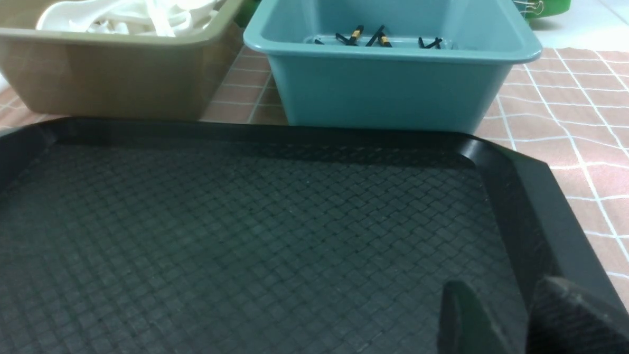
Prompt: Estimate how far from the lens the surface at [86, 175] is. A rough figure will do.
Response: Approximately 39 cm.

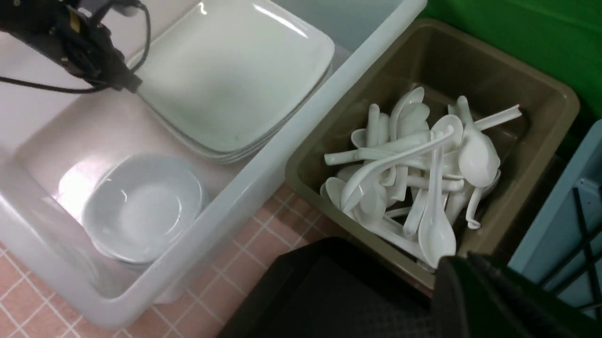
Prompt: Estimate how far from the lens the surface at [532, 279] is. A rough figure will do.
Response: Approximately 49 cm.

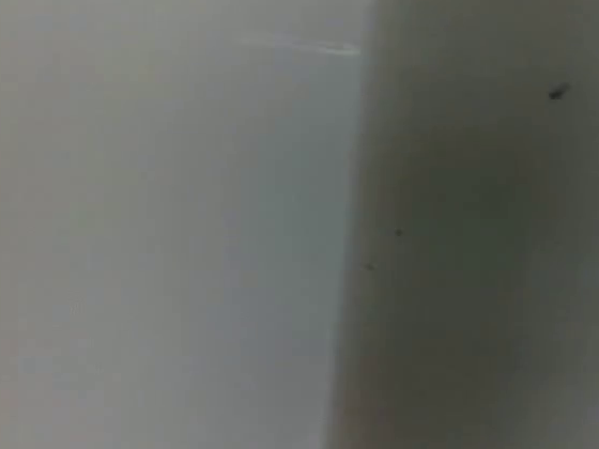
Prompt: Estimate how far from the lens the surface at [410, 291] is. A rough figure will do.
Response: Approximately 16 cm.

